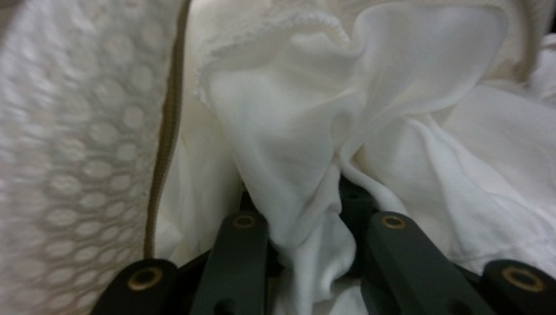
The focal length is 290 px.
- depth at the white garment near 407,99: 9.3 cm.
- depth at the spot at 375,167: 9.3 cm.
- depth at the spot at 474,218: 9.2 cm.
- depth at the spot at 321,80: 8.3 cm.
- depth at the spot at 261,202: 7.7 cm.
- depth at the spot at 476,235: 9.3 cm.
